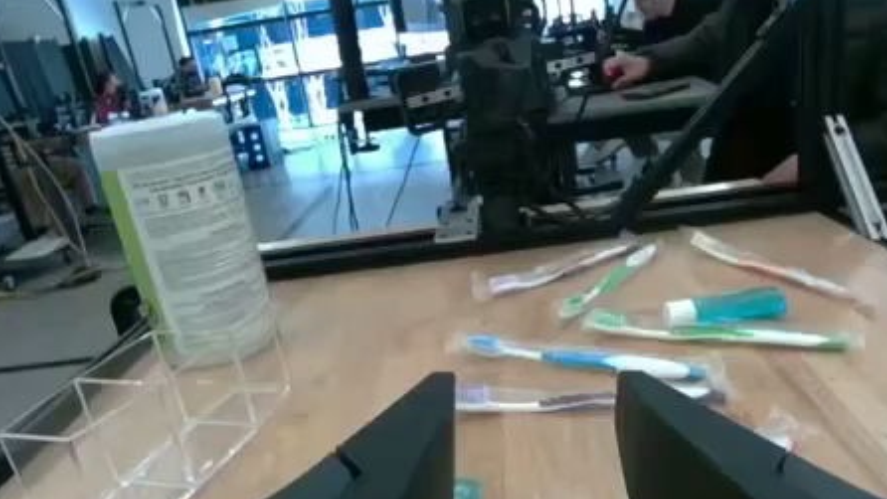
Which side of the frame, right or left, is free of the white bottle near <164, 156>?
right
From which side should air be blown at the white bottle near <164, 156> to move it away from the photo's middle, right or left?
right
